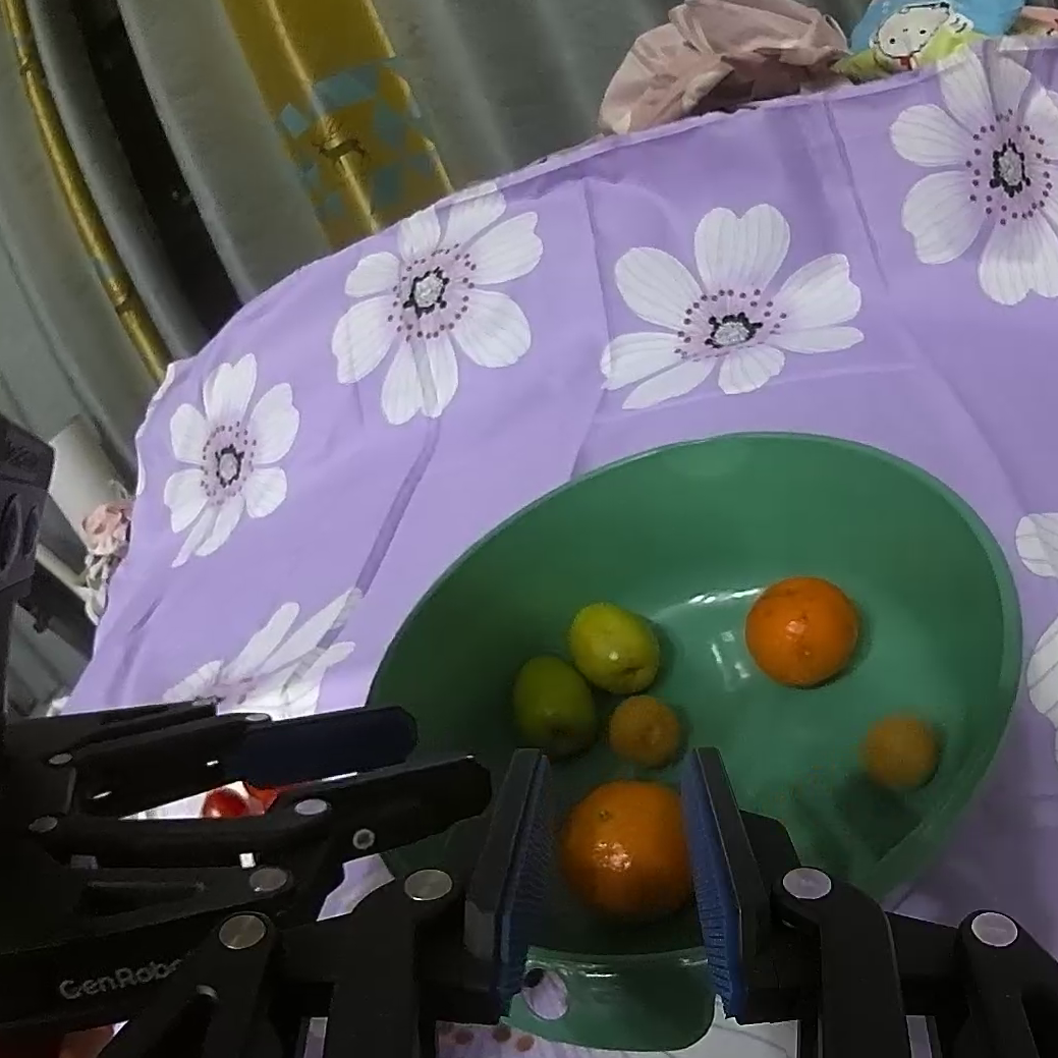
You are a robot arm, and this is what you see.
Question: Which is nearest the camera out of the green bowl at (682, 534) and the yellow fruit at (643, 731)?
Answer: The yellow fruit.

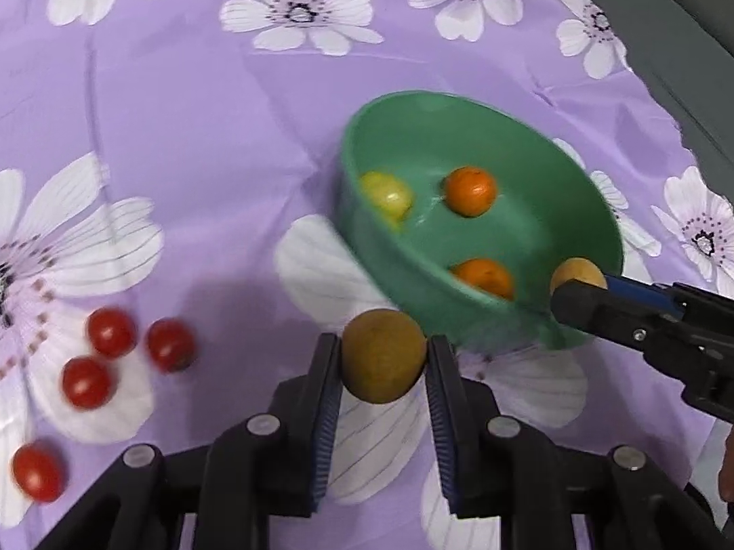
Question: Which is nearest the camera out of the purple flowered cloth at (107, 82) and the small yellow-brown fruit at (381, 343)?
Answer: The small yellow-brown fruit.

